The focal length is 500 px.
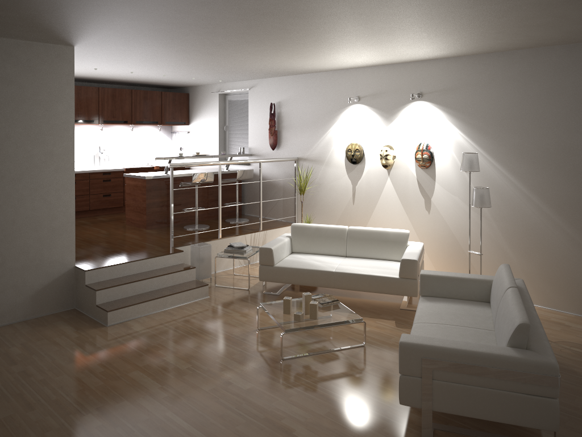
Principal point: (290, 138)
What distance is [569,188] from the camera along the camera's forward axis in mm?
5171

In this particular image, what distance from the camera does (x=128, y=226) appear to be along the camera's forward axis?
7654mm

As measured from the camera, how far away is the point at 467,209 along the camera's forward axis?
594 centimetres

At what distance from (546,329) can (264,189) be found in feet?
15.6

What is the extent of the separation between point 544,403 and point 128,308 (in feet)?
12.3

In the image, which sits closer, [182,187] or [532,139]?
[532,139]

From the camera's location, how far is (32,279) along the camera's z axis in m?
5.04

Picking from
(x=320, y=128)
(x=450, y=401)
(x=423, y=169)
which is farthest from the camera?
(x=320, y=128)

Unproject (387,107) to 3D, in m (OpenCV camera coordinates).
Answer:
(1.30, -0.42, 6.71)

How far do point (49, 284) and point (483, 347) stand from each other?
4263 mm

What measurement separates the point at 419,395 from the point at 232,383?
143 cm

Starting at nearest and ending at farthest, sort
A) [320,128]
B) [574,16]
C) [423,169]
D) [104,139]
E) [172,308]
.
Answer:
1. [574,16]
2. [172,308]
3. [423,169]
4. [320,128]
5. [104,139]

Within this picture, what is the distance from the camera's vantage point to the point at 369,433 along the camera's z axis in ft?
10.2

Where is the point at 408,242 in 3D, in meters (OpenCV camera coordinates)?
(1.40, 1.23, 5.92)

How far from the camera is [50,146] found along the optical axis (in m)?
5.16

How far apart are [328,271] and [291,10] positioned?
117 inches

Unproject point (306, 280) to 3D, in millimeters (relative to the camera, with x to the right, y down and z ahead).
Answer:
(173, 1561, 5499)

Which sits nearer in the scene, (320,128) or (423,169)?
(423,169)

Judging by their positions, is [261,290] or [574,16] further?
[261,290]

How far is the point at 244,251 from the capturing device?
6.06 m

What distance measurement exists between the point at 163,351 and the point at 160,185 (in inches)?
140

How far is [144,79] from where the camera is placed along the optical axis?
8601 mm

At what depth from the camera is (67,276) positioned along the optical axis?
5.30m
